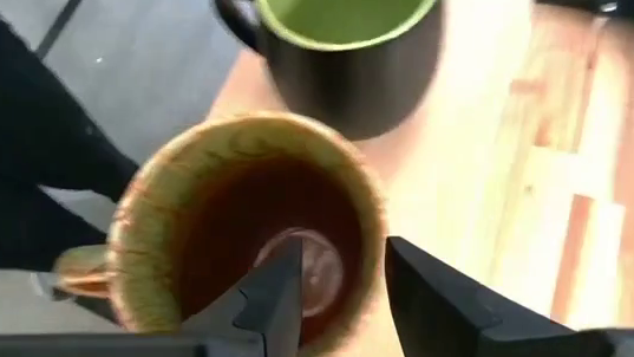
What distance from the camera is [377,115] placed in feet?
0.690

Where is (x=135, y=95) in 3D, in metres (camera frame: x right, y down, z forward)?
(-0.694, -0.317, 1.454)

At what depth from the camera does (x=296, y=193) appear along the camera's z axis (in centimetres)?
19.2

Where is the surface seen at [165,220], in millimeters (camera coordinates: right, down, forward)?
(-63, 17, 157)

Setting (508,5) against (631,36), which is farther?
(631,36)

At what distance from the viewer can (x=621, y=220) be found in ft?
1.177

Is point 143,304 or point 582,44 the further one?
point 582,44

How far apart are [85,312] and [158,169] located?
1252 millimetres

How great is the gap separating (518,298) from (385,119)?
0.794ft

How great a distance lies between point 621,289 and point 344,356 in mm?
283

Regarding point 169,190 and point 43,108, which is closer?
point 169,190

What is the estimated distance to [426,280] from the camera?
7.8cm

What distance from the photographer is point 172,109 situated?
4.586 feet

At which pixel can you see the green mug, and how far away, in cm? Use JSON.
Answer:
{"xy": [347, 21], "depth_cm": 22.2}

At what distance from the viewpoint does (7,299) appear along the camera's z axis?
116.5cm

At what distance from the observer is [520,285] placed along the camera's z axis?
0.352 meters

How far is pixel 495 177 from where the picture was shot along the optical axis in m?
0.389

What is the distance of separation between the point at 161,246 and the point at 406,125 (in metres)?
0.175
